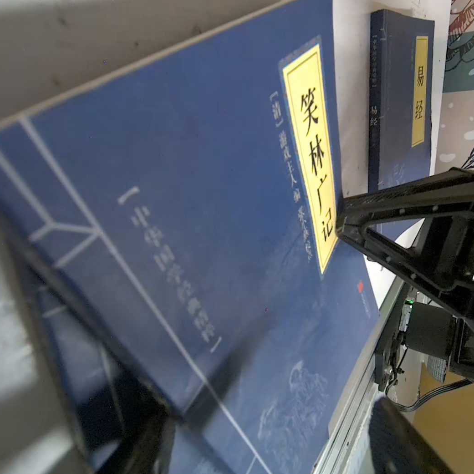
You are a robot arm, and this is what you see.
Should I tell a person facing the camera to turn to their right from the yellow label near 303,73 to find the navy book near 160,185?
yes
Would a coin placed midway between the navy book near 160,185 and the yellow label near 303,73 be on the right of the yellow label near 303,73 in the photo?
no
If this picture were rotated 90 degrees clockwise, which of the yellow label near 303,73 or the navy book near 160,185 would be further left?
the navy book
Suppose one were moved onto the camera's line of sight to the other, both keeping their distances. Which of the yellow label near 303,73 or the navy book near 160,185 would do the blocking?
the navy book
